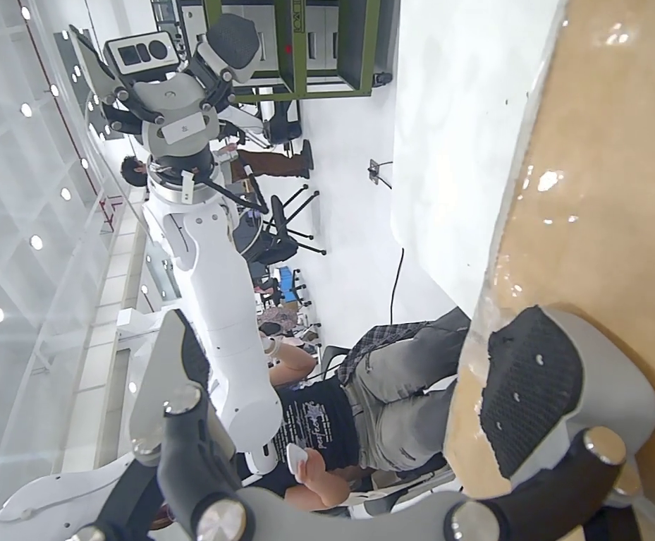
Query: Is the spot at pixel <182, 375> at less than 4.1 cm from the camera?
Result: no
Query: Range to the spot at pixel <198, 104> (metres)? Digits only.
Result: 0.322
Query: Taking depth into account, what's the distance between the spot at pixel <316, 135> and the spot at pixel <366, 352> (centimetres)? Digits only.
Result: 233.5
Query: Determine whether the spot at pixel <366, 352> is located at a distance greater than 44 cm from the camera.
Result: yes
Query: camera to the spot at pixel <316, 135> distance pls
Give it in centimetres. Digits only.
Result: 291.9
